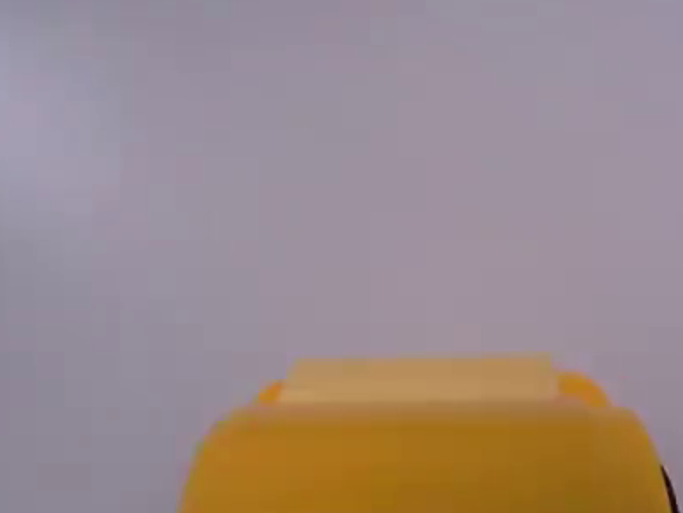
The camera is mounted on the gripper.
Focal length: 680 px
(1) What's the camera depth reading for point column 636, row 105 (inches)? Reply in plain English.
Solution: Roughly 5.7 inches from the viewpoint.
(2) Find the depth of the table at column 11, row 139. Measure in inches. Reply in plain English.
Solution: Its depth is about 7.7 inches.
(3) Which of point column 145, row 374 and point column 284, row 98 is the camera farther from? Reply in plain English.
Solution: Farther: point column 284, row 98
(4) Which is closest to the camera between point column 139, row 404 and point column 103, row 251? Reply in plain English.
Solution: point column 139, row 404
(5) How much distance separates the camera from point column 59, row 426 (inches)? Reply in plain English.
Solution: Point column 59, row 426 sits about 5.5 inches away.
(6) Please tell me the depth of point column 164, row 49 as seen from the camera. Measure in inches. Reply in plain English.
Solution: I'd estimate 7.9 inches.
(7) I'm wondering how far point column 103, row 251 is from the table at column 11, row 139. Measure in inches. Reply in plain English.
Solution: My estimate is 2.2 inches.
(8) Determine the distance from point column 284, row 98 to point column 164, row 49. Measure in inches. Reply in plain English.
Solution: Roughly 1.8 inches in a straight line.
